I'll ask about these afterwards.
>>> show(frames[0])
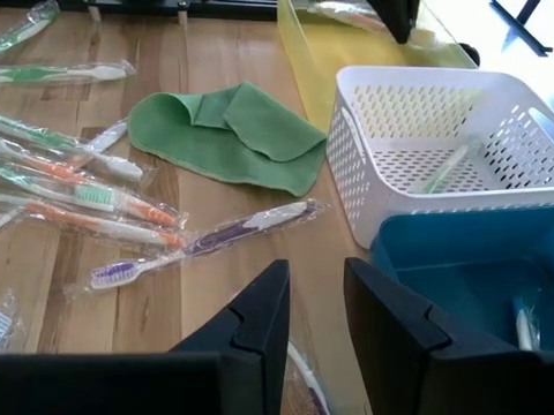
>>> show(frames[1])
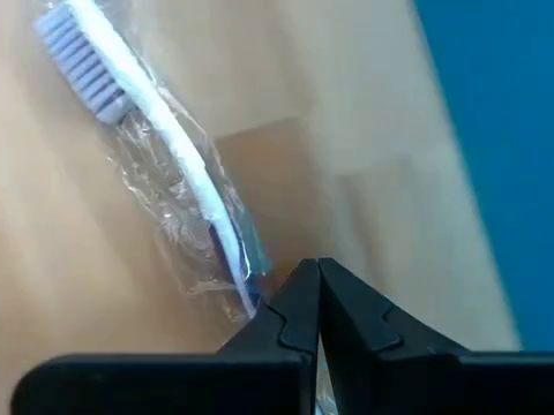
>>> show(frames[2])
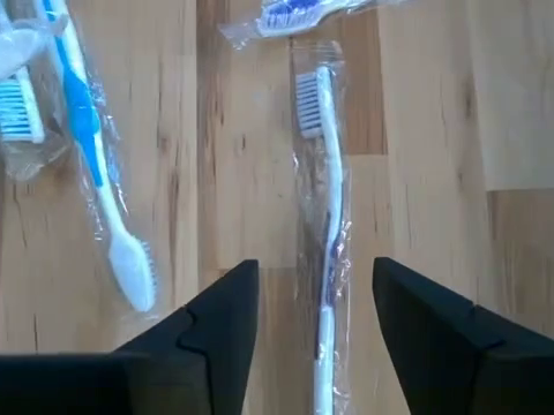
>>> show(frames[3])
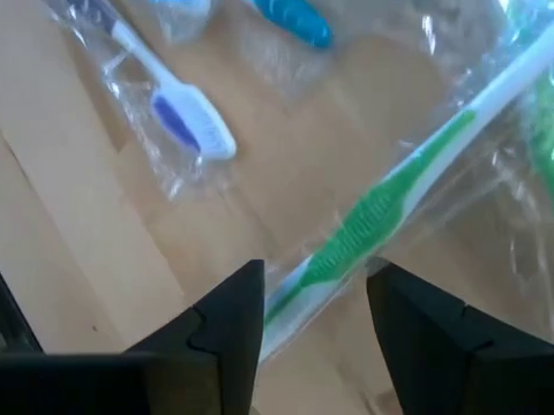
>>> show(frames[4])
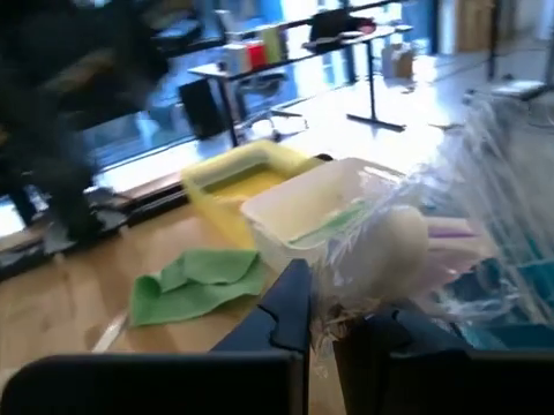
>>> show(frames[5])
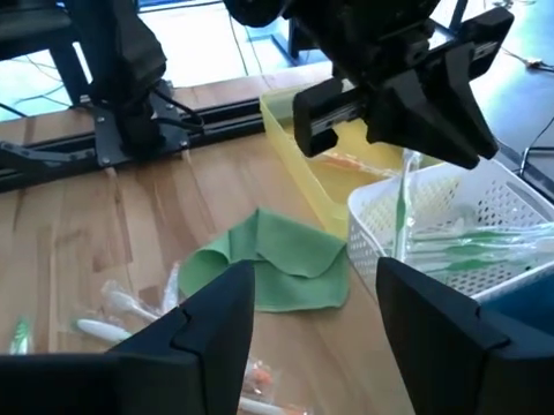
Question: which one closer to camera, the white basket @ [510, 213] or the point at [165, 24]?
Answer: The white basket @ [510, 213].

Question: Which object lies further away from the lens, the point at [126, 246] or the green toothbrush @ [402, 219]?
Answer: The point at [126, 246].

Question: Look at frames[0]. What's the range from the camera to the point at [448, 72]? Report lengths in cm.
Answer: Approximately 33.9cm.

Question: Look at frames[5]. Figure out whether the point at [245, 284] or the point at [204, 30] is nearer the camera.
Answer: The point at [245, 284].

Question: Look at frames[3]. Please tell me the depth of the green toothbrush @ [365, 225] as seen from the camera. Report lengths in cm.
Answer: Approximately 10.4cm.

